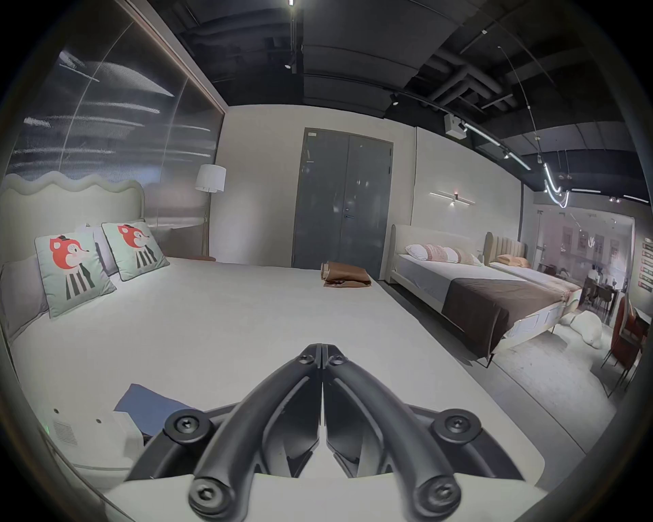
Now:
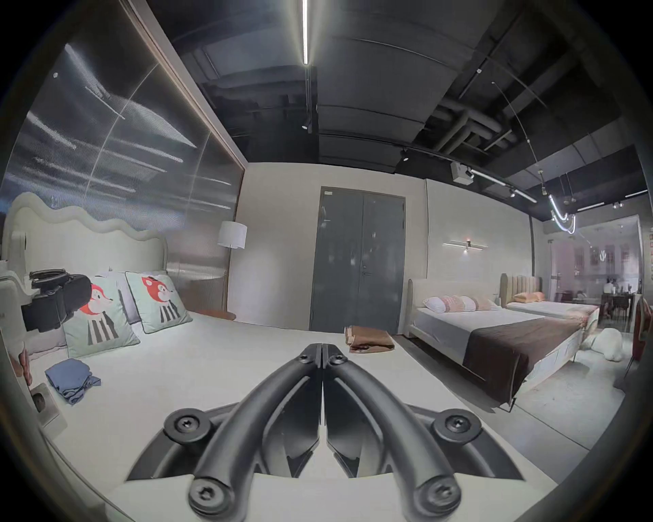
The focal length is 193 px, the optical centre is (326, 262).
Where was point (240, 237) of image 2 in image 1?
[219, 180]
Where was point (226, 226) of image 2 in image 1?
[204, 169]
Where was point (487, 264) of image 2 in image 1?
[473, 220]
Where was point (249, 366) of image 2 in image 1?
[219, 299]
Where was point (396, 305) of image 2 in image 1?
[378, 251]
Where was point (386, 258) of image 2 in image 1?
[370, 202]
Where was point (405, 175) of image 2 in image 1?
[395, 121]
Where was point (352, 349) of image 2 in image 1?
[327, 283]
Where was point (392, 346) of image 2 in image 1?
[368, 282]
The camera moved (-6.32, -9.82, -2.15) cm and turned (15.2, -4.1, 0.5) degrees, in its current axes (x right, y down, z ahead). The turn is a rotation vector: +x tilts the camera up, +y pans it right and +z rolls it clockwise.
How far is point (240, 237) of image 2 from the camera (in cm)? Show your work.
Same point in image 1: (219, 180)
Lens distortion: too large to triangulate
Depth by eye ≈ 223.0 cm
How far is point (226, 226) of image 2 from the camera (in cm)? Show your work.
Same point in image 1: (204, 169)
Lens distortion: too large to triangulate
Depth by eye ≈ 212.3 cm
